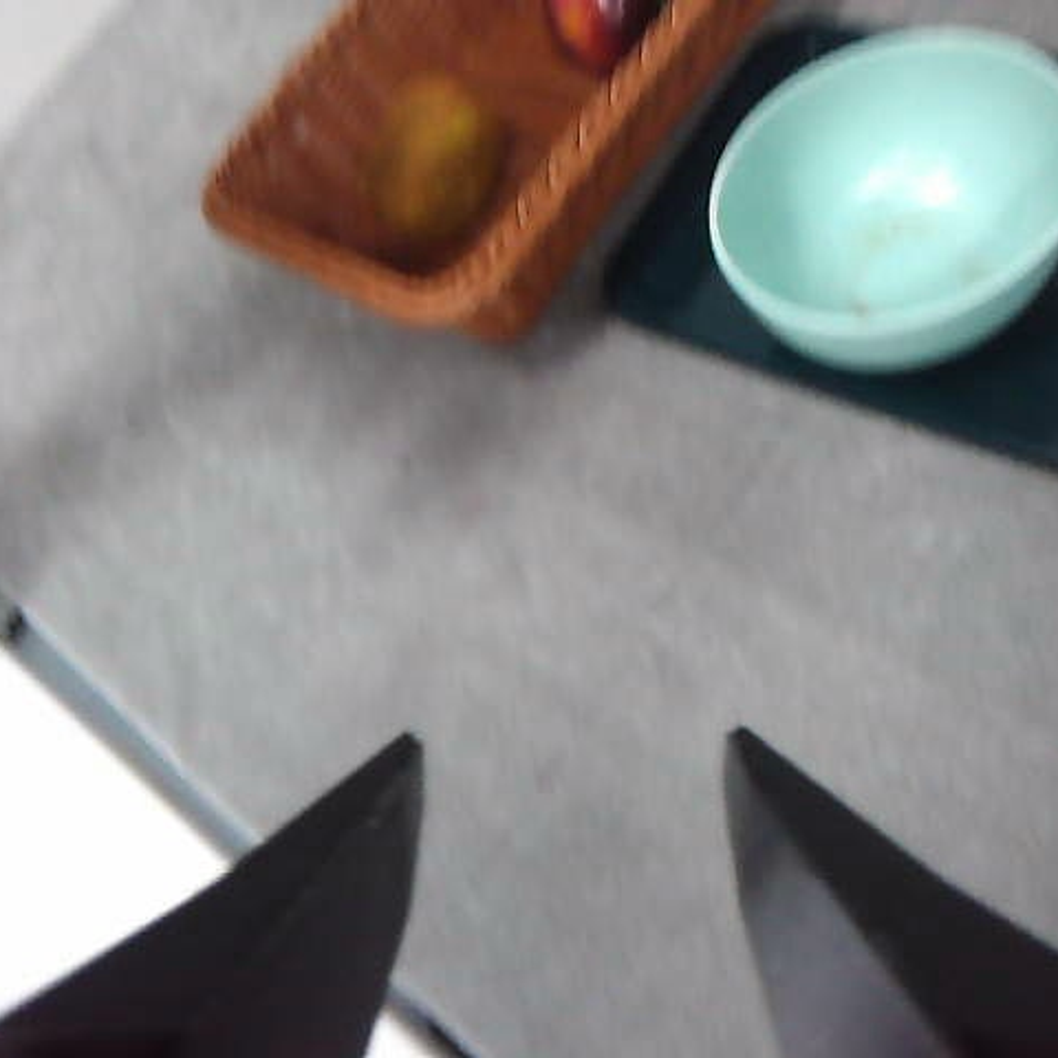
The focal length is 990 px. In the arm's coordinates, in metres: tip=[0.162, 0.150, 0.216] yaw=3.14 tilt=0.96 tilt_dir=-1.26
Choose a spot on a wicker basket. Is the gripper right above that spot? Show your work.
Wicker basket: pixel (510, 241)
Where the gripper would land: (849, 958)
Gap right in the picture ≈ -0.082 m
Gap up in the picture ≈ 0.246 m
Picture right, in the arm's axes = (cos(yaw), sin(yaw)) = (cos(3.14), sin(3.14)) = (-1.000, 0.002)
Picture up, in the arm's axes = (-sin(yaw), cos(yaw)) = (-0.002, -1.000)
Move = gap right × picture right + gap up × picture up = -0.082 × (-1.000, 0.002) + 0.246 × (-0.002, -1.000) = (0.082, -0.246) m
Target = tip + move = (0.162, 0.150) + (0.082, -0.246) = (0.244, -0.096) m
Length of the move = √(0.082² + (-0.246)²) = 0.259 m
Lined up (within 0.02 m)? 0.259 ≥ 0.02, so no
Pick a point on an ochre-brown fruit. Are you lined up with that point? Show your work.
Ochre-brown fruit: pixel (430, 153)
Where the gripper would land: (849, 958)
Gap right in the picture ≈ -0.126 m
Gap up in the picture ≈ 0.321 m
Picture right, in the arm's axes = (cos(yaw), sin(yaw)) = (cos(3.14), sin(3.14)) = (-1.000, 0.002)
Picture up, in the arm's axes = (-sin(yaw), cos(yaw)) = (-0.002, -1.000)
Move = gap right × picture right + gap up × picture up = -0.126 × (-1.000, 0.002) + 0.321 × (-0.002, -1.000) = (0.125, -0.321) m
Target = tip + move = (0.162, 0.150) + (0.125, -0.321) = (0.287, -0.171) m
Length of the move = √(0.125² + (-0.321)²) = 0.344 m
Lined up (within 0.02 m)? 0.344 ≥ 0.02, so no
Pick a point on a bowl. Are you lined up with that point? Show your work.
Bowl: pixel (900, 195)
Where the gripper would land: (849, 958)
Gap right in the picture ≈ 0.058 m
Gap up in the picture ≈ 0.268 m
Picture right, in the arm's axes = (cos(yaw), sin(yaw)) = (cos(3.14), sin(3.14)) = (-1.000, 0.002)
Picture up, in the arm's axes = (-sin(yaw), cos(yaw)) = (-0.002, -1.000)
Move = gap right × picture right + gap up × picture up = 0.058 × (-1.000, 0.002) + 0.268 × (-0.002, -1.000) = (-0.059, -0.268) m
Target = tip + move = (0.162, 0.150) + (-0.059, -0.268) = (0.103, -0.118) m
Length of the move = √((-0.059)² + (-0.268)²) = 0.274 m
Lined up (within 0.02 m)? 0.274 ≥ 0.02, so no
